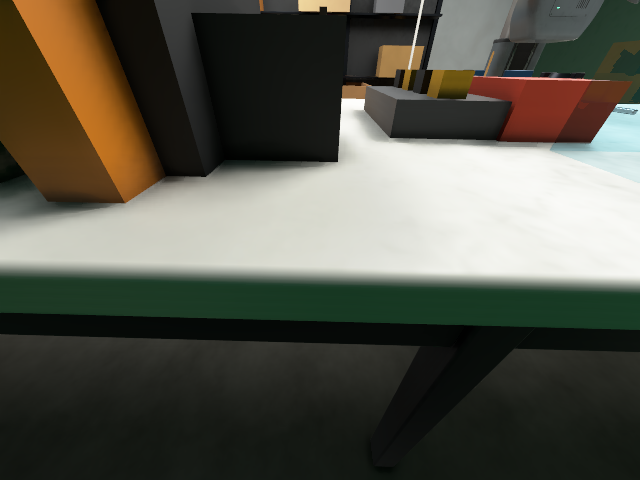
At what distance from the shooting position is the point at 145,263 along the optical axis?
0.143m

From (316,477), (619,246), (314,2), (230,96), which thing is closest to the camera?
(619,246)

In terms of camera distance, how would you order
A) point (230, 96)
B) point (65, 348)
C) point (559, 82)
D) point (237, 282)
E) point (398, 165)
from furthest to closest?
point (65, 348)
point (559, 82)
point (398, 165)
point (230, 96)
point (237, 282)

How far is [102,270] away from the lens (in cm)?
14.0

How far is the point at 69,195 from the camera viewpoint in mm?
201

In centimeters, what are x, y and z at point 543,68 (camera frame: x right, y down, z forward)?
(338.1, -259.4, 345.7)

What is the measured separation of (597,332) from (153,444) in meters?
1.026

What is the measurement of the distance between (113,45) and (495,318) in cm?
36.2

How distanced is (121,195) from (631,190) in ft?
1.664

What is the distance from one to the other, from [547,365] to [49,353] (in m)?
1.901

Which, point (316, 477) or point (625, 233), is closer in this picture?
point (625, 233)

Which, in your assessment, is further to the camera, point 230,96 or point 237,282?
point 230,96

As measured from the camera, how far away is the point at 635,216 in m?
0.199

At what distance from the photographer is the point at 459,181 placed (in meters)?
0.256

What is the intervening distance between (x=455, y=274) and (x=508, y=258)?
4.4cm

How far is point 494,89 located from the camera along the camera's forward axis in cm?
41.8

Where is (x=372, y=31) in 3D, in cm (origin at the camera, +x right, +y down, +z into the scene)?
(74.3, -295.2, 323.5)

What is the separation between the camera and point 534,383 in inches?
32.15

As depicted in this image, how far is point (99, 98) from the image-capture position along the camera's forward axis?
0.178 m

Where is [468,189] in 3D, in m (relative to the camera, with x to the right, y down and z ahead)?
(0.155, -0.053, 0.239)

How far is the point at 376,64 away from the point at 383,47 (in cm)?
36.7

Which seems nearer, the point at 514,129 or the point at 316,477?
the point at 514,129

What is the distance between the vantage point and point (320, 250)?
155 millimetres
